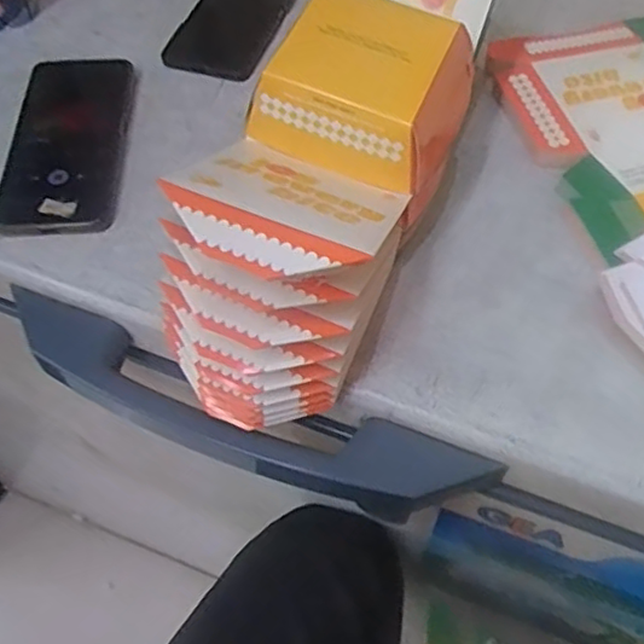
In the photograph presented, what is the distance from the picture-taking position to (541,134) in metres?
0.511

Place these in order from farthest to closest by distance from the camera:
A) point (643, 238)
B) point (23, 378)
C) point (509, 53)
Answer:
point (23, 378) > point (509, 53) > point (643, 238)

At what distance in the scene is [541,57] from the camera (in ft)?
1.829

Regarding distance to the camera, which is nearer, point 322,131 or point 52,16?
point 322,131

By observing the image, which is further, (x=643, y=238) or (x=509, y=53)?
(x=509, y=53)

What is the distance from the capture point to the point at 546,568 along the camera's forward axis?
0.526 metres

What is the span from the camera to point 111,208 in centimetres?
49.5

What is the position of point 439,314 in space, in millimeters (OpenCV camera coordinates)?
(76, -5, 446)

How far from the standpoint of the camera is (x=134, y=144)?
1.745 ft

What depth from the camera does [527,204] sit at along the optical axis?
1.595 feet

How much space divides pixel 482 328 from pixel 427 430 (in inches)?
3.04

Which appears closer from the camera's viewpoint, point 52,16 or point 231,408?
point 231,408

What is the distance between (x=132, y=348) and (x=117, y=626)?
0.914m

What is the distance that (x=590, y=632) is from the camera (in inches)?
23.37

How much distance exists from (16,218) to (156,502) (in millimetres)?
820

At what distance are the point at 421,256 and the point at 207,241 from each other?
20.4 cm

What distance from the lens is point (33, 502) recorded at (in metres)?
1.209

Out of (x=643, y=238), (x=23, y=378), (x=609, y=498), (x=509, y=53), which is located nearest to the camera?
(x=609, y=498)

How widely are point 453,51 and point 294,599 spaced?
395mm

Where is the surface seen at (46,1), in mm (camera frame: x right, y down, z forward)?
(-239, -280, 613)

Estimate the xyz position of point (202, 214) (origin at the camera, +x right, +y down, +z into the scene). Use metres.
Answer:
(-0.053, -0.049, 0.316)

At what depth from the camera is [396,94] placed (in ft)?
1.227

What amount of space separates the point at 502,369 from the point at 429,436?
62mm
